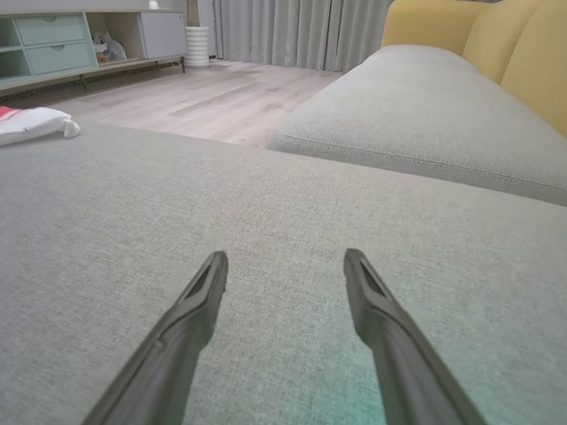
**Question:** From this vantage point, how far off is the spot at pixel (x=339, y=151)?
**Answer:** Estimated at 47.6 centimeters.

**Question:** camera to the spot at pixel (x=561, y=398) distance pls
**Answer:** I'd estimate 10.4 centimeters.

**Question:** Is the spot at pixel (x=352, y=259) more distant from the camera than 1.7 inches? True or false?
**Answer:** true

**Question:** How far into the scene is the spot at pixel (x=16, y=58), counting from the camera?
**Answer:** It's 161.8 centimeters away.

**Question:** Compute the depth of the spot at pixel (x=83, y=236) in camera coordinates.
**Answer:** 17.0 centimeters, roughly.

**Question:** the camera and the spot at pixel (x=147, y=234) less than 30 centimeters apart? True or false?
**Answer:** true

